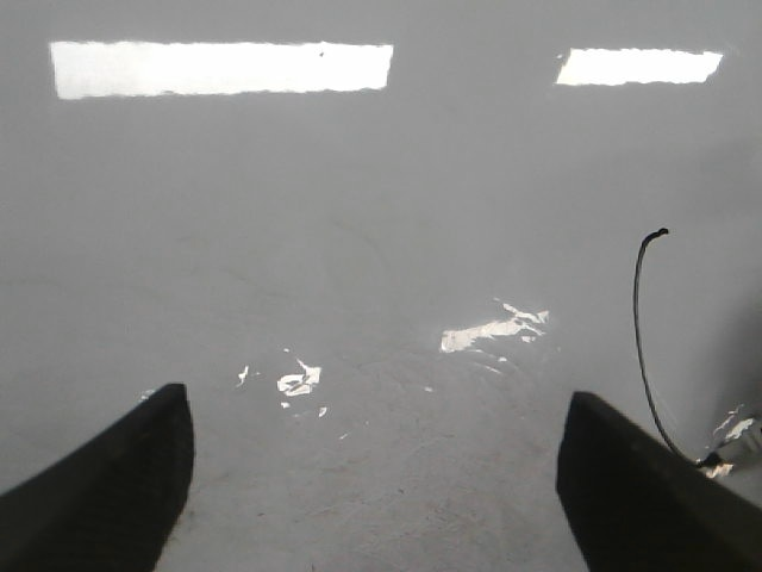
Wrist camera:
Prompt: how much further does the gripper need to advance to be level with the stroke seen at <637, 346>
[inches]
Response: 5.5 in.

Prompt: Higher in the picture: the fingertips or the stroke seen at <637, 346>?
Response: The stroke seen at <637, 346>.

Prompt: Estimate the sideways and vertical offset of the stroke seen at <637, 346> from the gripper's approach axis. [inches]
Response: 4.7 in to the right; 2.3 in down.

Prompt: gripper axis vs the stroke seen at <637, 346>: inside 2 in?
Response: No.

